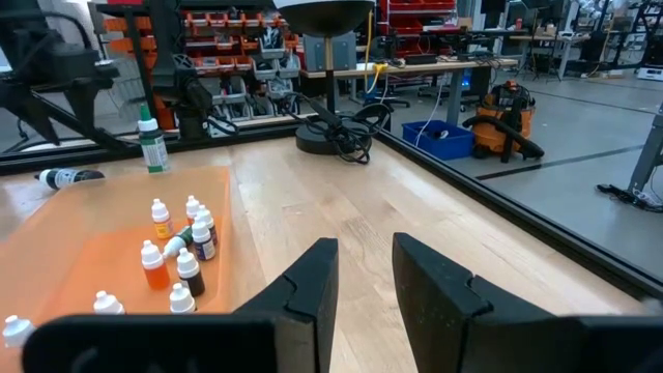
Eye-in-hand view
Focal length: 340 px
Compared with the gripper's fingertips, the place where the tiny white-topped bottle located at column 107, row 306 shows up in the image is lower.
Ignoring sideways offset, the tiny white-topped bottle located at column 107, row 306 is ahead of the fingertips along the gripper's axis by 10.1 centimetres.
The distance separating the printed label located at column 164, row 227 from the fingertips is 34.5 centimetres.
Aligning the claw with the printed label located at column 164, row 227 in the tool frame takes 20.7 centimetres left and 12.2 centimetres down.
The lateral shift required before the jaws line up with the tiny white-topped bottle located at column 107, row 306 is 17.7 centimetres left.
